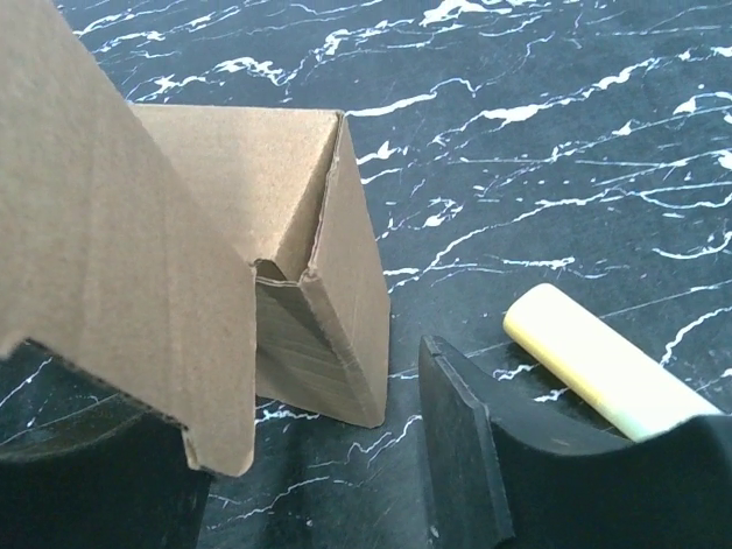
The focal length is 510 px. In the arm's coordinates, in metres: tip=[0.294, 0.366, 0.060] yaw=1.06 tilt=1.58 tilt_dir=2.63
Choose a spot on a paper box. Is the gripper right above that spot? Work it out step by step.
Paper box: at (0, 175)
Spot straight below the gripper: (326, 344)
Gap right in the image: about -0.010 m
Gap up in the image: about -0.045 m (measured in the arm's xy plane; from this camera angle, the point appears above the landing spot)
Image right, in the arm's axes = (cos(yaw), sin(yaw)) = (cos(1.06), sin(1.06)) = (0.489, 0.872)
Image up, in the arm's axes = (-sin(yaw), cos(yaw)) = (-0.872, 0.489)
Move = gap right * image right + gap up * image up = -0.010 * (0.489, 0.872) + (-0.045) * (-0.872, 0.489) = (0.034, -0.031) m
Target = tip + move = (0.294, 0.366) + (0.034, -0.031) = (0.328, 0.335) m
Length of the move = sqrt(0.034^2 + (-0.031)^2) = 0.046 m
Lined up (within 0.02 m)? 0.046 >= 0.02, so no
